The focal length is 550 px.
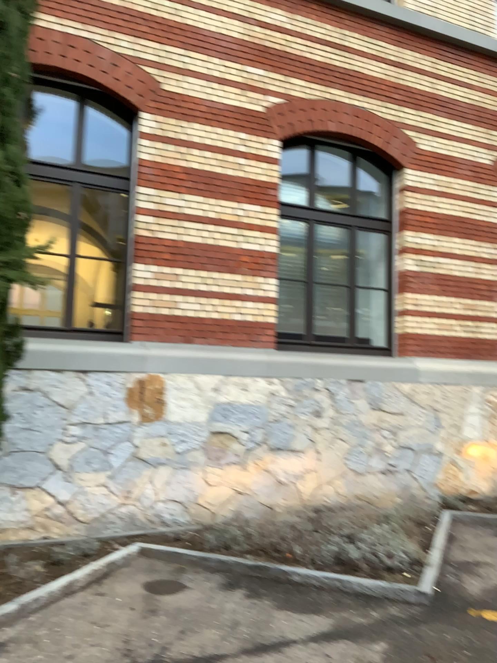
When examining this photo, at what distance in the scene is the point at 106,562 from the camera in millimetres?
4242

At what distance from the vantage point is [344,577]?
3.91 metres

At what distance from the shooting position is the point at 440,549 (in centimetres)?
434

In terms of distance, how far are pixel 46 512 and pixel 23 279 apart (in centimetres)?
229

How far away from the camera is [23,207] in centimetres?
366

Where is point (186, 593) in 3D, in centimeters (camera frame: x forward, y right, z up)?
(379, -42, -184)

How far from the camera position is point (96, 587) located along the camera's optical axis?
387 cm

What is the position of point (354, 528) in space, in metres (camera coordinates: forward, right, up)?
(4.50, 0.87, -1.66)

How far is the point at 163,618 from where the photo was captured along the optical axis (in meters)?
3.35

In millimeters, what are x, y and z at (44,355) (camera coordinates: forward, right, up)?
(4973, -1832, -274)

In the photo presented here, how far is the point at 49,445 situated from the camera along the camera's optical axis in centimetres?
490

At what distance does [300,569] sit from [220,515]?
1047 millimetres

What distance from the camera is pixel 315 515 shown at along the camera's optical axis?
4.71m

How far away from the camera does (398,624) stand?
3.27m
